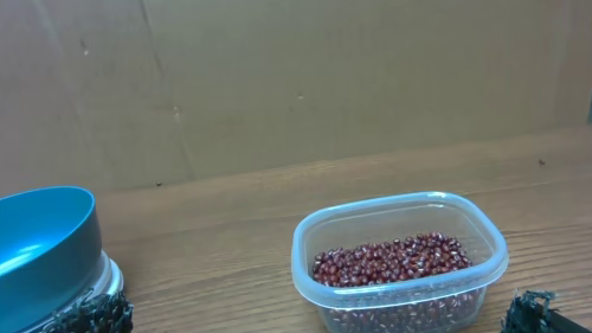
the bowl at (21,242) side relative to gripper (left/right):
left
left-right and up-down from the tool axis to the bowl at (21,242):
left 0.313 meters, then down 0.158 meters
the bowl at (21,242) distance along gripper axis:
0.259 meters
